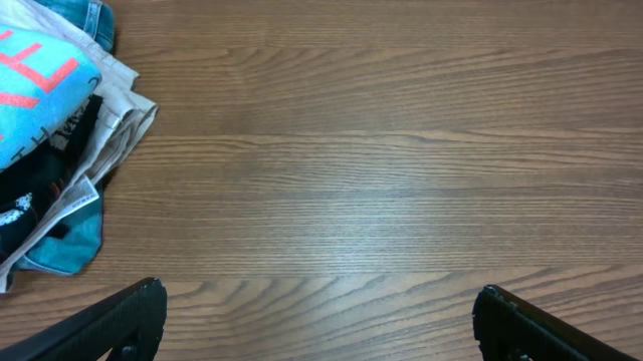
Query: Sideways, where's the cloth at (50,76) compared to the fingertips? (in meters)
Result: Looks like 0.190 meters to the left.
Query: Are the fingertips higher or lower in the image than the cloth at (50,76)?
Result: The fingertips are lower in the image.
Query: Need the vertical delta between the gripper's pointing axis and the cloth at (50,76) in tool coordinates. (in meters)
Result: It's 0.039 meters up.
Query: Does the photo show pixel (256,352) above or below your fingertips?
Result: In the photo, pixel (256,352) is below the fingertips.
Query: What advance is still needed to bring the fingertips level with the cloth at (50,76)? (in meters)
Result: 0.164 meters or so.
